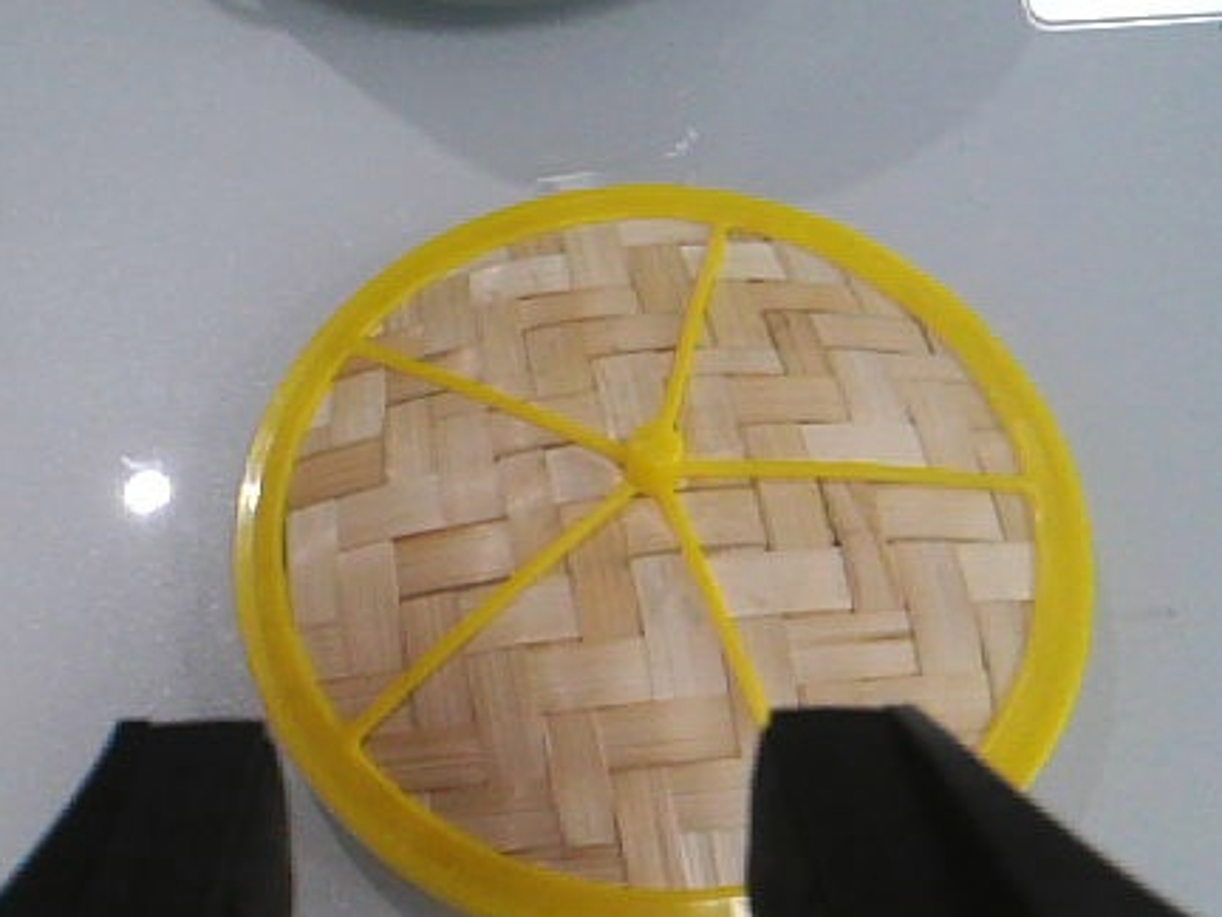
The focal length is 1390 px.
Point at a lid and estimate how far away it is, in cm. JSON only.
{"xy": [663, 553], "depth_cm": 34.1}
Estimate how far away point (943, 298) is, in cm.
39.8
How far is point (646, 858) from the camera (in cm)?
31.9
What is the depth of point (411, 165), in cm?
45.8
